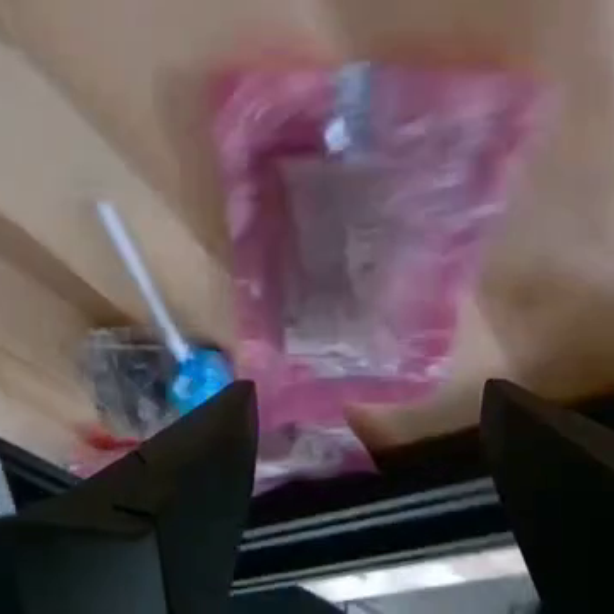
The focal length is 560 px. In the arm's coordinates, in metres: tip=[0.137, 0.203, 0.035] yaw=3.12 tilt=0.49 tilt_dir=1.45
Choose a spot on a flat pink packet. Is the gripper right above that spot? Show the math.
Flat pink packet: pixel (357, 256)
Going straight down, the gripper lands at: (380, 246)
Error right in the picture ≈ -0.005 m
Error up in the picture ≈ -0.004 m
Picture right, in the arm's axes = (cos(yaw), sin(yaw)) = (cos(3.12), sin(3.12)) = (-1.000, 0.022)
Picture up, in the arm's axes = (-sin(yaw), cos(yaw)) = (-0.022, -1.000)
Move = error right × picture right + error up × picture up = -0.005 × (-1.000, 0.022) + (-0.004) × (-0.022, -1.000) = (0.005, 0.004) m
Target = tip + move = (0.137, 0.203) + (0.005, 0.004) = (0.142, 0.207) m
Distance to move = √(0.005² + 0.004²) = 0.006 m
Lined up (within 0.02 m)? 0.006 < 0.02, so yes
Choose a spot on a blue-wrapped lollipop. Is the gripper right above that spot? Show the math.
Blue-wrapped lollipop: pixel (196, 376)
Going straight down, the gripper lands at: (380, 246)
Error right in the picture ≈ -0.052 m
Error up in the picture ≈ -0.047 m
Picture right, in the arm's axes = (cos(yaw), sin(yaw)) = (cos(3.12), sin(3.12)) = (-1.000, 0.022)
Picture up, in the arm's axes = (-sin(yaw), cos(yaw)) = (-0.022, -1.000)
Move = error right × picture right + error up × picture up = -0.052 × (-1.000, 0.022) + (-0.047) × (-0.022, -1.000) = (0.053, 0.046) m
Target = tip + move = (0.137, 0.203) + (0.053, 0.046) = (0.190, 0.249) m
Distance to move = √(0.053² + 0.046²) = 0.070 m
Lined up (within 0.02 m)? 0.070 ≥ 0.02, so no
